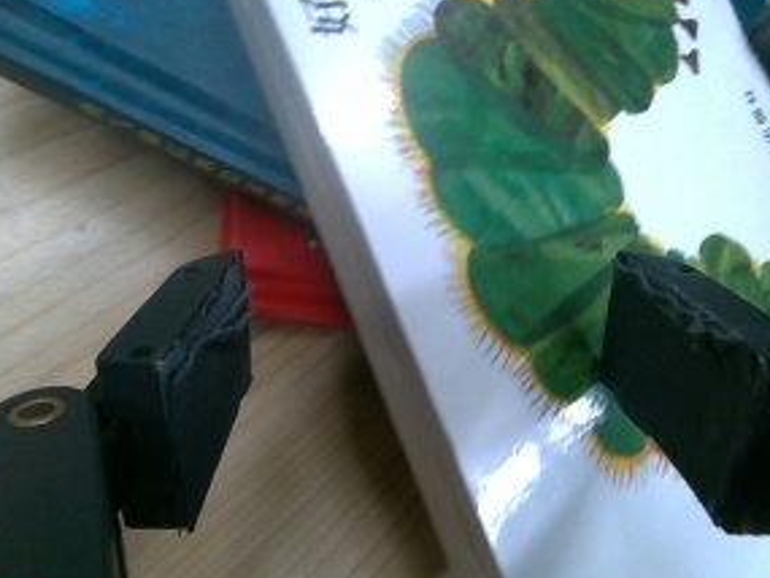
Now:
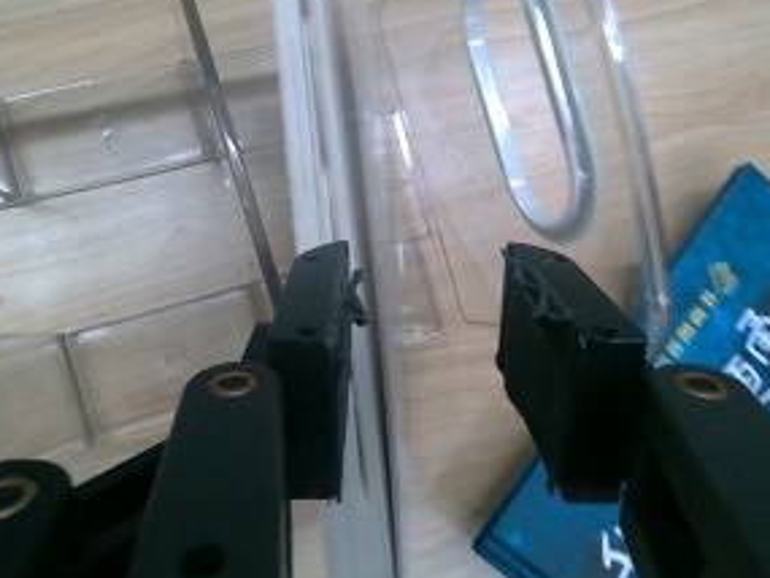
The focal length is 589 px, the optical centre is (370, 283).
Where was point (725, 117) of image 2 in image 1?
out of view
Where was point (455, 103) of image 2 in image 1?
out of view
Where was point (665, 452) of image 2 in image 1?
on the gripper
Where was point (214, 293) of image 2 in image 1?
out of view
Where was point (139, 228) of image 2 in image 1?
out of view
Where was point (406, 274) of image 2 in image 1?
out of view
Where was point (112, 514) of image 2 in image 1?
on the gripper
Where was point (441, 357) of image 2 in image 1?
out of view
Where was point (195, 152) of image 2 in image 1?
out of view
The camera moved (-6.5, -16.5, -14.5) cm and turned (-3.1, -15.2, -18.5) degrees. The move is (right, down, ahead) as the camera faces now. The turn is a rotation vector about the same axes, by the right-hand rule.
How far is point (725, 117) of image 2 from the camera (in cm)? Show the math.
Match in image 1: out of view, so can't triangulate
Estimated depth ≈ 30.4 cm
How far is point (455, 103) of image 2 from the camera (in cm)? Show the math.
Match in image 1: out of view, so can't triangulate
Estimated depth ≈ 27.3 cm
